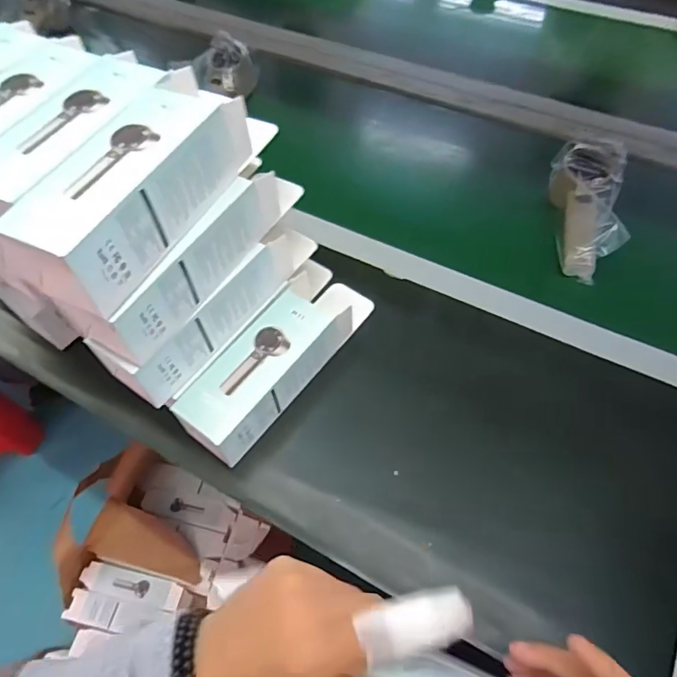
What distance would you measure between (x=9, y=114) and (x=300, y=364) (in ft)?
0.953

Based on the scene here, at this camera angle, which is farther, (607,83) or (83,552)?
(607,83)

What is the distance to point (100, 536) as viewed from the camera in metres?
1.007

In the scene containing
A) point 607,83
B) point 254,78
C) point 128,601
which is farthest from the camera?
point 607,83

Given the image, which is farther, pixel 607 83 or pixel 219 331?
pixel 607 83

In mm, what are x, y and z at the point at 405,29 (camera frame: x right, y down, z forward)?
(206, -953, 1595)

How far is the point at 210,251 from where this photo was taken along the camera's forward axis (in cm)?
38.4

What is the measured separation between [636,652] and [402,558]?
199 millimetres

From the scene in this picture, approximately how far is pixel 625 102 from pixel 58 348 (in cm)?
129.4

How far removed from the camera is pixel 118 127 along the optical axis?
0.341 meters

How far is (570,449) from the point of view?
49.7cm

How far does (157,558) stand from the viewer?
1.045 metres

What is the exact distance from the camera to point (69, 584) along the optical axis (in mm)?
967

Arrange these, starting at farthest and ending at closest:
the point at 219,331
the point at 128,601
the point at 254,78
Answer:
the point at 128,601 → the point at 254,78 → the point at 219,331

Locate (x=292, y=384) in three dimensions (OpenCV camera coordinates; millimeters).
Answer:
(-45, 47, 469)

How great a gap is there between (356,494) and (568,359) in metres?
0.267

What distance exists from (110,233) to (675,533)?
0.500 metres

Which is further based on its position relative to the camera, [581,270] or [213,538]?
[213,538]

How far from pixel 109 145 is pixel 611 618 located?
54.8cm

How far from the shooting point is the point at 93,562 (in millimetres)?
1027

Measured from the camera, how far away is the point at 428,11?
1.503 m

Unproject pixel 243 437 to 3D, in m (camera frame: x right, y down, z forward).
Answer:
(-0.085, 0.090, 0.429)

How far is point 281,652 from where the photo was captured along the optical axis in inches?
8.38
